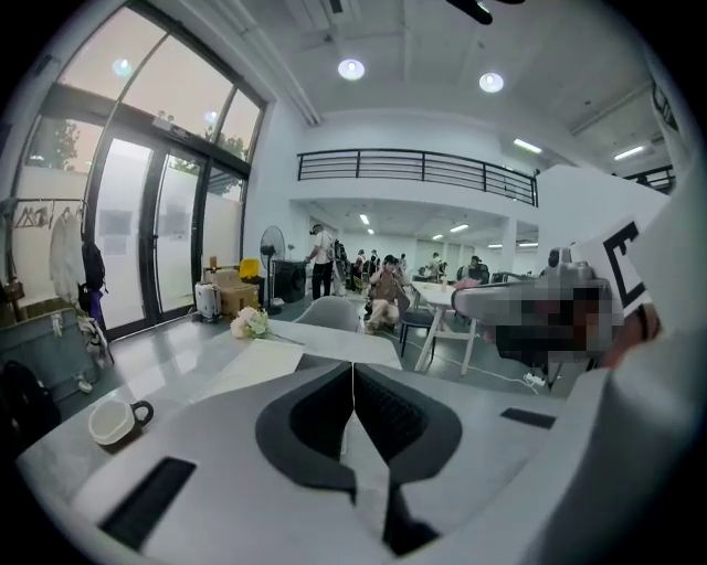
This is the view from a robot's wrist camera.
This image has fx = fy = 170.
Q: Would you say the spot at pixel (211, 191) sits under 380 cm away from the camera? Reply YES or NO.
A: YES
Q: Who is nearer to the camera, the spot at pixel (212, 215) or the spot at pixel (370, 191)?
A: The spot at pixel (212, 215)
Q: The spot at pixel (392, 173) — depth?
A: Approximately 341 cm
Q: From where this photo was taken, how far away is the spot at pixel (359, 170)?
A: Approximately 352 cm
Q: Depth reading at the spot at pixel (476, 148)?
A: Approximately 282 cm
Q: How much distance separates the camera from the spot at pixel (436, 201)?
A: Approximately 317 cm
